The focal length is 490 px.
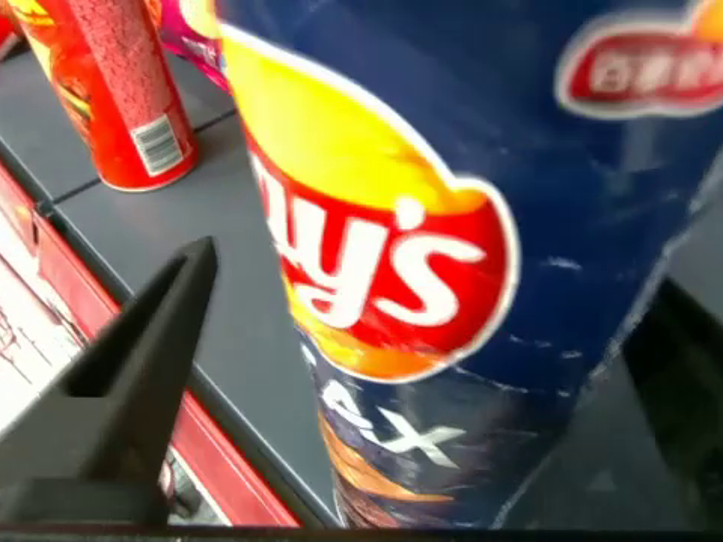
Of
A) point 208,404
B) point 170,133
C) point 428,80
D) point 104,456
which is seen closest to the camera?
point 428,80

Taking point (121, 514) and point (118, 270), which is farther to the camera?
point (118, 270)

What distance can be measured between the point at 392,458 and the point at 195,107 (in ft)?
1.172

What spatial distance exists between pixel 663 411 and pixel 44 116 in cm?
44.0

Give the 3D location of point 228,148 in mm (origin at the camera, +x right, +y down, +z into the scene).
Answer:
(-92, -85, 342)

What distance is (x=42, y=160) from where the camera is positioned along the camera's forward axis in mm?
339

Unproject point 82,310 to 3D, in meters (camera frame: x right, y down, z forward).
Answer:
(-0.160, 0.023, 0.284)

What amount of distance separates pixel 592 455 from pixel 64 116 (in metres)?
0.417

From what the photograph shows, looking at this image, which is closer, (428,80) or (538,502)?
(428,80)

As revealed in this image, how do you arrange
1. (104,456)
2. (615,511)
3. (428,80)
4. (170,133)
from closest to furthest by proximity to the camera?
1. (428,80)
2. (104,456)
3. (615,511)
4. (170,133)

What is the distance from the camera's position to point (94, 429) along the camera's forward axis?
0.229 ft

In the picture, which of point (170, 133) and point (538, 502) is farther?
point (170, 133)

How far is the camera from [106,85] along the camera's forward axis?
0.855 feet

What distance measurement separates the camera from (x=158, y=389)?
86mm

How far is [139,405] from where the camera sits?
79 mm

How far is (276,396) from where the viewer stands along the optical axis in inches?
8.36

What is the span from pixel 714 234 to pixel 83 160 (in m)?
0.401

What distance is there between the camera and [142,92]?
27.3 cm

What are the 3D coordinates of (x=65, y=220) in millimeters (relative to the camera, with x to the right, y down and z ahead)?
(-178, -30, 298)

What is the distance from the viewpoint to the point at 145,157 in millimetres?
297

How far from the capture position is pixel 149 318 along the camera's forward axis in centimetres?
9.2
